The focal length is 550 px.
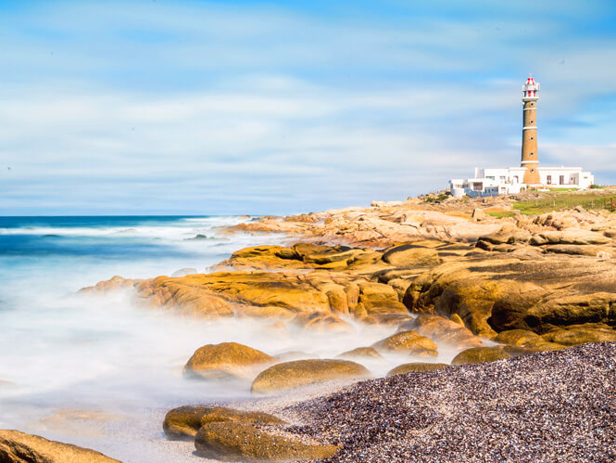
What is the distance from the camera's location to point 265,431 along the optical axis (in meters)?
7.63

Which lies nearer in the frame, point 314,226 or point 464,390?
point 464,390

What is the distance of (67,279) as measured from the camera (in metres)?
32.5

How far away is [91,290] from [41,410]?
572 inches

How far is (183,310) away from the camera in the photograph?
17525mm

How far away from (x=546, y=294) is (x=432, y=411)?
23.4 ft

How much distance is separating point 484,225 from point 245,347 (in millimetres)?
29273

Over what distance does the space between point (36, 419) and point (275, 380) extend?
4265 millimetres

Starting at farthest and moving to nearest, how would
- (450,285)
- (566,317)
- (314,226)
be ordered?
(314,226), (450,285), (566,317)

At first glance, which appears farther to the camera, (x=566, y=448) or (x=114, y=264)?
(x=114, y=264)

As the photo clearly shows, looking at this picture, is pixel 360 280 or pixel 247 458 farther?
pixel 360 280

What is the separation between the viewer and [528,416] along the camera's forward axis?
7.69 metres

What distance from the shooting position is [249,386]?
1083 cm

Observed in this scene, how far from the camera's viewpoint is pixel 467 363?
33.9 feet

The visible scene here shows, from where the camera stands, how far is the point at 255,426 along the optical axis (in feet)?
25.7

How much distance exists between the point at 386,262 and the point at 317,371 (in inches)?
514

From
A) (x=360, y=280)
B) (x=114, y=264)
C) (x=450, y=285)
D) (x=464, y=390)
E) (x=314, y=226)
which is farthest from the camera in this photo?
(x=314, y=226)

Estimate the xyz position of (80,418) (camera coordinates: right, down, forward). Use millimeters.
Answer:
(-3984, 3273, 9456)

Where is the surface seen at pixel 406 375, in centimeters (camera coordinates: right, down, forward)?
(172, 252, 962)

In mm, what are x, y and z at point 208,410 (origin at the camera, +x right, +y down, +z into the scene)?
(-1555, 2805, 8532)

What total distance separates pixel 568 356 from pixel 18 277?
106ft

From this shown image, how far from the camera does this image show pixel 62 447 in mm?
6553

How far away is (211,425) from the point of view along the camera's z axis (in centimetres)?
777
